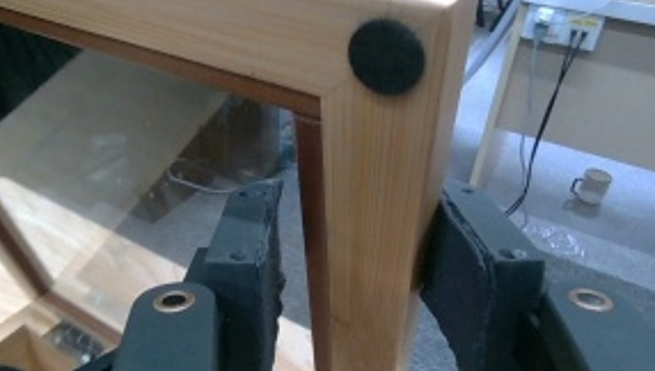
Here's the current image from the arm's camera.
<question>What distance separates point (488, 136) from the camera?
A. 3.3 ft
B. 7.1 ft
C. 4.8 ft</question>
<answer>C</answer>
<question>Find the depth of point (594, 140).
A. 4.4 ft
B. 8.2 ft</question>
<answer>A</answer>
<question>Is point (589, 163) nearer than 3.2 ft to the camera or not?
A. Yes
B. No</question>
<answer>B</answer>
<question>Is point (646, 90) in front of point (507, 195), as seen from the camera?
A. No
B. Yes</question>
<answer>B</answer>
